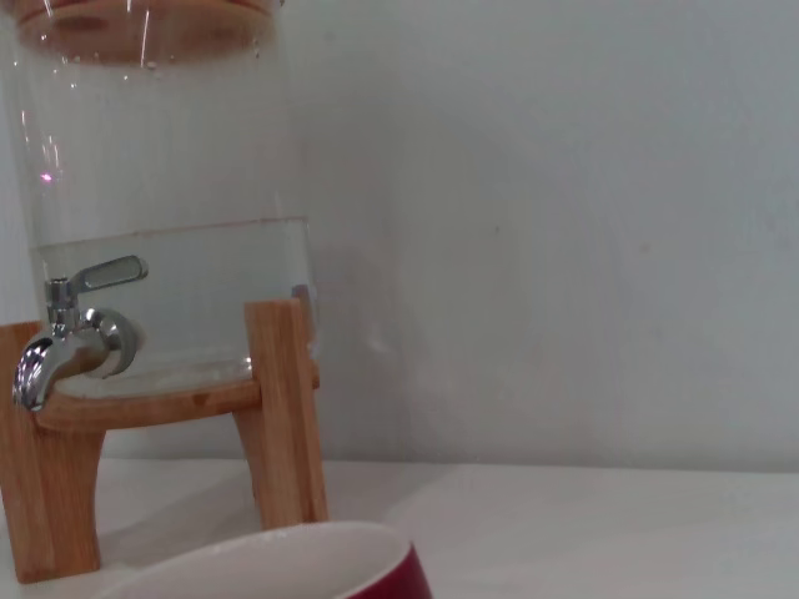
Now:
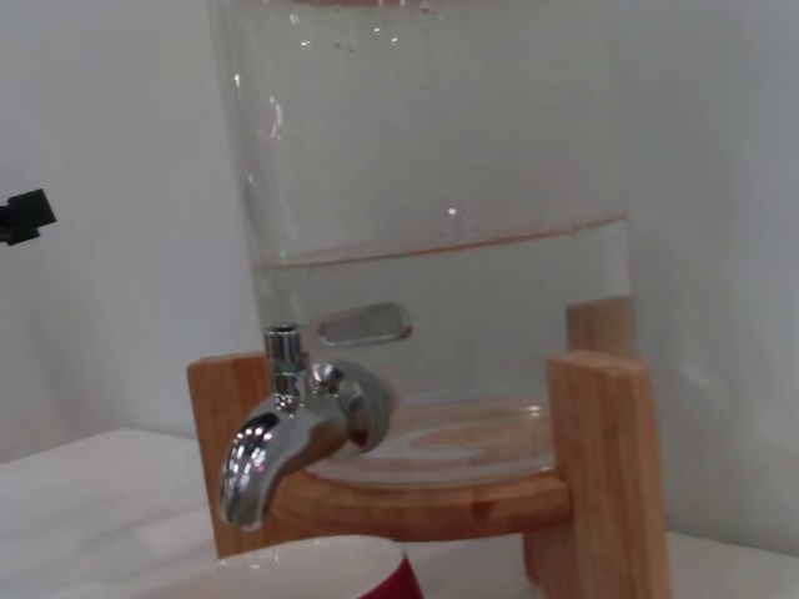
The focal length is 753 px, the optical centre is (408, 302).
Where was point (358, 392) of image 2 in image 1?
[114, 329]
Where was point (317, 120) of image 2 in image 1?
[83, 145]
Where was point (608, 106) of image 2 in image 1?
[310, 154]
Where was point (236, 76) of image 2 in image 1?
[22, 114]
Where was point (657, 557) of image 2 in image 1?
[309, 417]
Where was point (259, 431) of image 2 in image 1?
[37, 351]
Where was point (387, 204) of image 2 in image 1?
[135, 202]
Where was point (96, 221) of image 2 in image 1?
out of view
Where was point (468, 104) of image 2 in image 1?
[190, 140]
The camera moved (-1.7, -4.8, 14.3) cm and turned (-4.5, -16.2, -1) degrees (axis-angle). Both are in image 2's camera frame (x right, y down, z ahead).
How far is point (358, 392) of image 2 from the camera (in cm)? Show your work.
In image 1: (114, 329)
Lens distortion: small
Corrected for the turn = (114, 329) rotated by (4.5, 16.2, 1) degrees = (341, 267)
Shift in y = 267 - 392 = -125 px
Pixels from centre = 267 - 302 = -35 px
Depth = (focal length * move down - pixels from centre * move ahead) / shift = (753 * (-4.8) - (-35) * 14.3) / (-125) = (-3614.4 - (-500.5)) / (-125) = -3113.9 / (-125) = 24.9 cm
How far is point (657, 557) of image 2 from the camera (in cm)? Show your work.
In image 1: (309, 417)
Lens distortion: small
Corrected for the turn = (309, 417) rotated by (4.5, 16.2, 1) degrees = (522, 357)
Shift in y = 357 - 557 = -200 px
Pixels from centre = 357 - 302 = 55 px
Depth = (focal length * move down - pixels from centre * move ahead) / shift = (753 * (-4.8) - 55 * 14.3) / (-200) = (-3614.4 - 786.5) / (-200) = -4400.9 / (-200) = 22.0 cm
